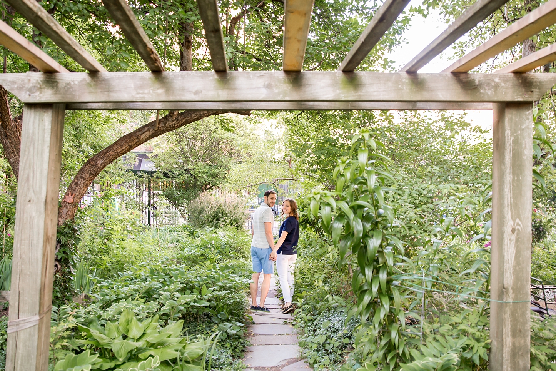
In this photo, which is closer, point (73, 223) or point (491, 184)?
point (491, 184)

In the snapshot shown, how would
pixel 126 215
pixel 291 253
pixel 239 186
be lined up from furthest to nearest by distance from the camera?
1. pixel 239 186
2. pixel 126 215
3. pixel 291 253

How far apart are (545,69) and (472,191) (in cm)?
309

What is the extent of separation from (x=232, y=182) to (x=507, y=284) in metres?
10.7

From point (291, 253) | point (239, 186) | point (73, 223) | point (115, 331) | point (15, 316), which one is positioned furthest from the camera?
point (239, 186)

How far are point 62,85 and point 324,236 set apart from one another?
3647 millimetres

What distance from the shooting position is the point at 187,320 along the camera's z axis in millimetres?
3866

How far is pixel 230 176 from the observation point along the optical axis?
41.7 feet

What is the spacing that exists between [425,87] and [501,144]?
2.03ft

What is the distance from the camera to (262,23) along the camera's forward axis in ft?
14.0

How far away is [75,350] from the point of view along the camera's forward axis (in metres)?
2.88

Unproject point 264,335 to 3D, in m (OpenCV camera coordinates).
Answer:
(-0.15, 1.73, 4.11)

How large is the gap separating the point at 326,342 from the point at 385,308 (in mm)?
1578

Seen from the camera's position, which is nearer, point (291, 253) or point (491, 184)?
point (491, 184)

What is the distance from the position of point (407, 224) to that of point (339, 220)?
1263 millimetres

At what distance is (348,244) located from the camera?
2325 mm

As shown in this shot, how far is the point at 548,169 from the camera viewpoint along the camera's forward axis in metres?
3.74

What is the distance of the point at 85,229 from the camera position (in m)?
5.95

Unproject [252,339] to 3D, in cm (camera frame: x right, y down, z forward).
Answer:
(-28, 171, 397)

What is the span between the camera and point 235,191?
39.8ft

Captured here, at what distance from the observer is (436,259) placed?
2754 millimetres

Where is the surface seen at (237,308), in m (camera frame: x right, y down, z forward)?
(-0.50, 1.51, 4.37)
